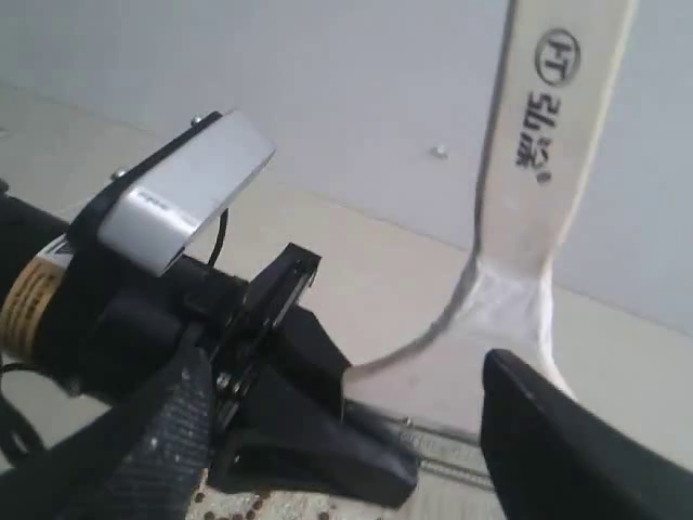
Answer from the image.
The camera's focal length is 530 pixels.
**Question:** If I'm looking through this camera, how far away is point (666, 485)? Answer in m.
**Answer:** 0.068 metres

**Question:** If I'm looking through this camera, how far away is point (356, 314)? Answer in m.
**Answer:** 0.597 metres

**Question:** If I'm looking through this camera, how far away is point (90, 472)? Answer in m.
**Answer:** 0.070 metres

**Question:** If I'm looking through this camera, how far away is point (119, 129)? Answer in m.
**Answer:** 1.122 metres

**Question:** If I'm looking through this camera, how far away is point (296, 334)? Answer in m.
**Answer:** 0.210 metres

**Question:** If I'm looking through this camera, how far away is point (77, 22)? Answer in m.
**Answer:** 1.093 metres

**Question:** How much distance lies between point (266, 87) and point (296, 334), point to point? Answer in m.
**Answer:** 0.657 metres

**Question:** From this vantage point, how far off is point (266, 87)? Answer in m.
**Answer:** 0.804 metres

